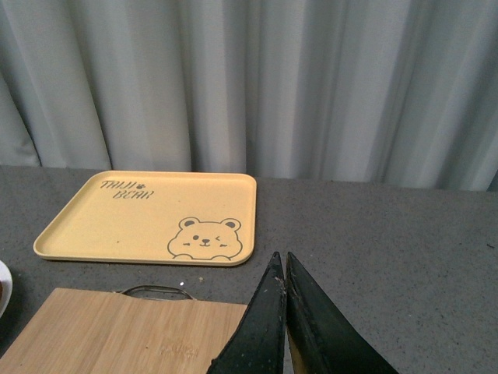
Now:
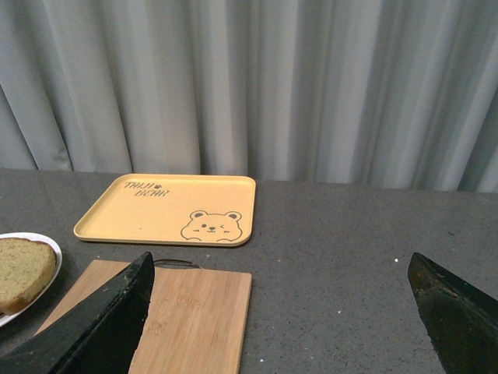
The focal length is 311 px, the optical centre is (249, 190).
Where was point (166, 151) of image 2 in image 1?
[150, 145]
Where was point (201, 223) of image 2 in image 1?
[193, 234]
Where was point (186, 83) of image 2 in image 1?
[172, 63]
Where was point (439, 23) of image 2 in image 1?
out of view
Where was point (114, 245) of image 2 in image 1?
[85, 265]
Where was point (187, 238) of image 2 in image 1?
[175, 255]
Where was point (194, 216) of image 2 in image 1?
[184, 224]
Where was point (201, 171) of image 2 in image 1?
[191, 167]
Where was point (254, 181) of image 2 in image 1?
[254, 181]
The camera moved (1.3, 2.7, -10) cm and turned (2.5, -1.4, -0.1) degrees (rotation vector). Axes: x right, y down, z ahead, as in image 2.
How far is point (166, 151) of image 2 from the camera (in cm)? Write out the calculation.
Match in image 1: (150, 145)
Lens distortion: small
Corrected for the turn = (150, 145) rotated by (-2.5, 1.4, 0.1) degrees = (159, 159)
Parallax in y = 159 − 151 = 8 px, too small to triangulate
Estimated depth ≈ 69.1 cm
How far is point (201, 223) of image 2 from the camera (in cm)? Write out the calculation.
Match in image 1: (193, 234)
Lens distortion: small
Corrected for the turn = (193, 234) rotated by (-2.5, 1.4, 0.1) degrees = (200, 248)
Parallax in y = 248 − 223 = 25 px
Pixels from centre = 248 − 190 = 58 px
Depth = (focal length × move down − pixels from centre × move ahead) ÷ parallax = (311 × 2.7 − 58 × (-10)) ÷ 25 = (839.7 − (-580)) ÷ 25 = 1419.7 ÷ 25 = 56.8 cm
